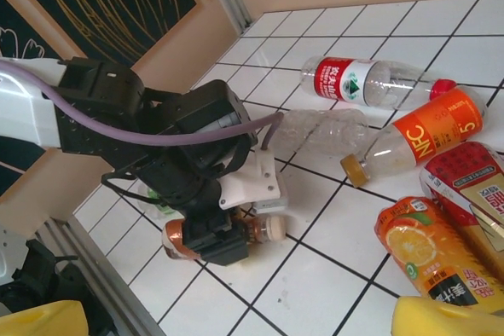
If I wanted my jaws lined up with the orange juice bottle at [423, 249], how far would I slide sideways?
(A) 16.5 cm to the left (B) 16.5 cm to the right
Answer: B
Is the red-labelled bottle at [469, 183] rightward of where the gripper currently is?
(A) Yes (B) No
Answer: A
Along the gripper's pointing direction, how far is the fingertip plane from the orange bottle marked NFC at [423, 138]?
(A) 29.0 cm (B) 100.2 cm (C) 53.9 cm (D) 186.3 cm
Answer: A
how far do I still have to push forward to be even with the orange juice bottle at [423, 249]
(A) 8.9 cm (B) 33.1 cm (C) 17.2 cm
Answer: C
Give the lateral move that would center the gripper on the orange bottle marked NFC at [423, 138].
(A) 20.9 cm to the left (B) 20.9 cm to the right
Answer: B
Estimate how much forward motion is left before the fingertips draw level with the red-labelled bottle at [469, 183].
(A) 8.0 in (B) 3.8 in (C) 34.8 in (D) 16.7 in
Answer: A
